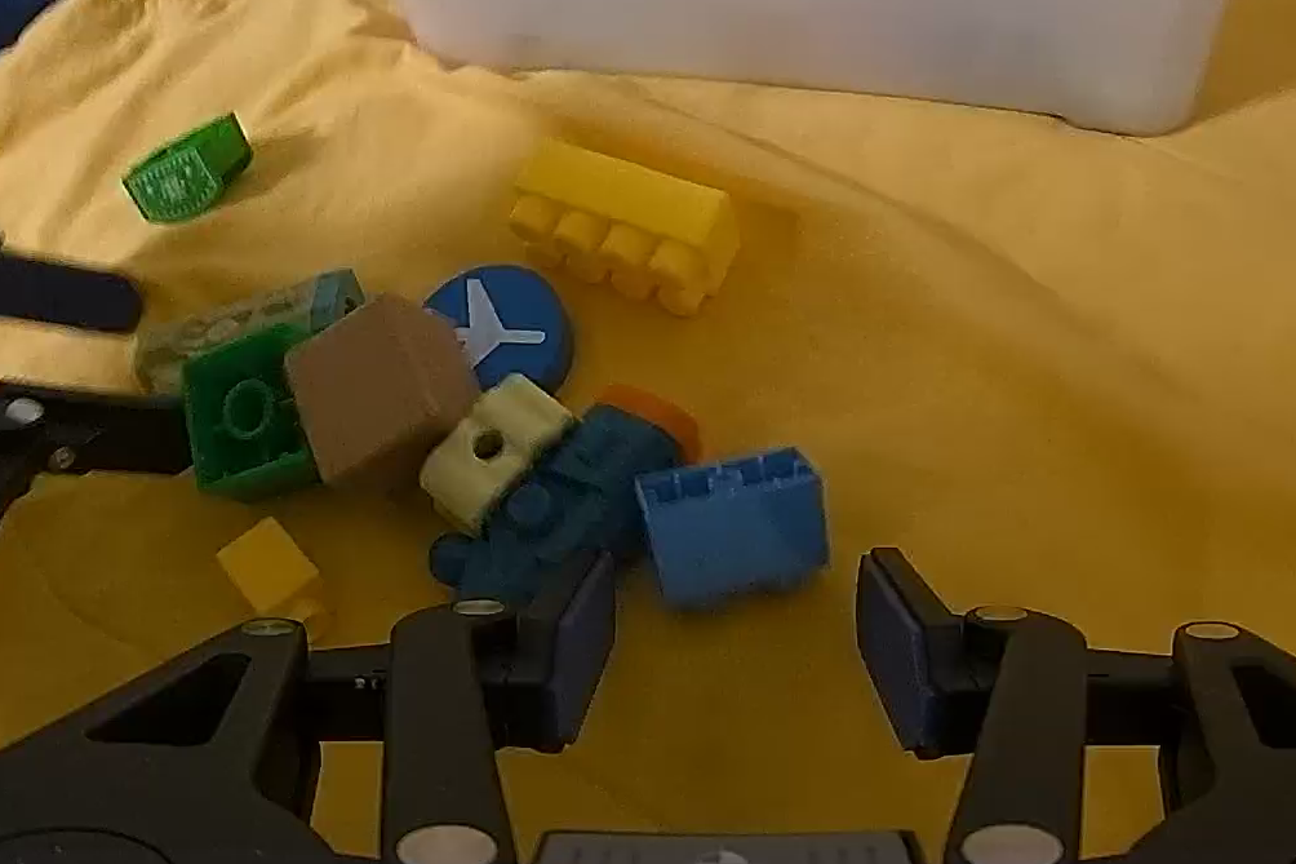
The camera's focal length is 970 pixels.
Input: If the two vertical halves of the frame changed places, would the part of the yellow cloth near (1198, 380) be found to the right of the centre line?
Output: no
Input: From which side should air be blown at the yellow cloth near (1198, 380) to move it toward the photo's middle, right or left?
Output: right
